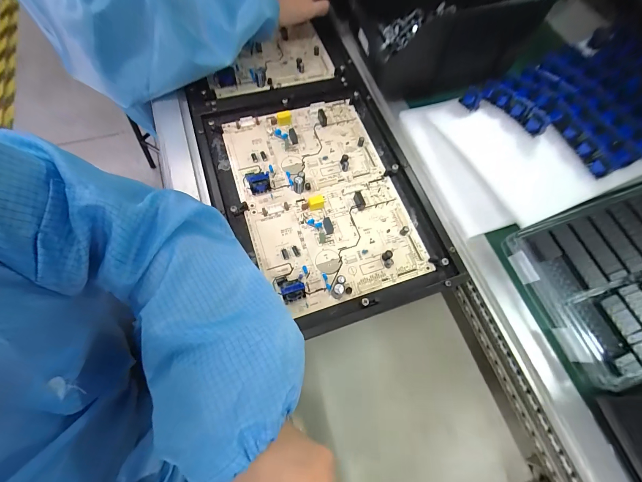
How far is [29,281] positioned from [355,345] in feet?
1.13

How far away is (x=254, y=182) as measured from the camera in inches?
13.93

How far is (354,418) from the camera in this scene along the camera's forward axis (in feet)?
1.25

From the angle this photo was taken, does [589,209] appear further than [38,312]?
Yes

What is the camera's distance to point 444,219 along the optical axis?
37.0 centimetres

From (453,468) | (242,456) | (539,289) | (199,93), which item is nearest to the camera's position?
(242,456)

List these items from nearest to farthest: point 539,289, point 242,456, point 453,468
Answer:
1. point 242,456
2. point 539,289
3. point 453,468

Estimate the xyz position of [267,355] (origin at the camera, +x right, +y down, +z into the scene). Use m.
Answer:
(-0.042, 0.091, 0.225)

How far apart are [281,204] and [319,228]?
5.6cm

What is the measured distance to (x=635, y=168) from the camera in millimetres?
329

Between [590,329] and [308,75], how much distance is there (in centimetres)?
49.0

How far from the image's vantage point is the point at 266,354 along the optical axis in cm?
22.5

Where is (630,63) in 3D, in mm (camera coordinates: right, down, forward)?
(406, -232, 373)

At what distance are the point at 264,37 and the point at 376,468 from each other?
0.62m

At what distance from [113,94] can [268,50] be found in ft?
0.78

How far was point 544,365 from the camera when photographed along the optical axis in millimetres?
302

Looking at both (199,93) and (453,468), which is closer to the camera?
(453,468)

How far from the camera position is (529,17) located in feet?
1.17

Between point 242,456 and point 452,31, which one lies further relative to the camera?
point 452,31

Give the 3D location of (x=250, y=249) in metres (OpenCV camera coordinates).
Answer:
(-0.085, 0.010, 0.342)

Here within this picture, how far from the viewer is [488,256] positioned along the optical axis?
34.8 cm

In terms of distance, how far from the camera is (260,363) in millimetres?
221

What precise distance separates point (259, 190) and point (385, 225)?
16.8cm
